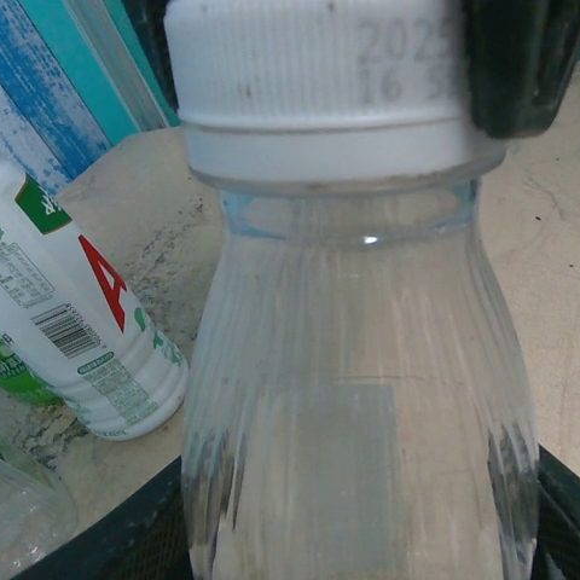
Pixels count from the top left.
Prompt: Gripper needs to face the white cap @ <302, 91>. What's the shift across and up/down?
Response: left 0.2 in, up 2.7 in

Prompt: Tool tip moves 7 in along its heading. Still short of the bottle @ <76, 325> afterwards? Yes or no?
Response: no

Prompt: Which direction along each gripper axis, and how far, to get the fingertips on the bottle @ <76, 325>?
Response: left 5.3 in, down 1.7 in, forward 4.7 in

